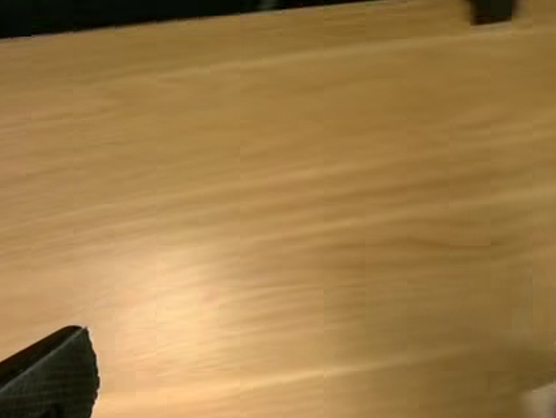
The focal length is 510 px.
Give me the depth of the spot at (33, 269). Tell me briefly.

40.8 centimetres or so.

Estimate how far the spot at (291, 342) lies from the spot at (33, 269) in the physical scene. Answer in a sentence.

It comes to 20.5 centimetres.

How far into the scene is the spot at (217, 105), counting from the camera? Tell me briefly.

Estimated at 46.2 centimetres.

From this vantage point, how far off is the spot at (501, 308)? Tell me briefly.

About 36.1 centimetres from the camera.

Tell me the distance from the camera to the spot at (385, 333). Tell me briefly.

About 36.2 centimetres from the camera.

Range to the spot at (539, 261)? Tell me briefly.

About 37.3 centimetres from the camera.

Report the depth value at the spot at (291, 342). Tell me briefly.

Approximately 36.6 centimetres.

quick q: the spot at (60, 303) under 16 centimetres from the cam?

no

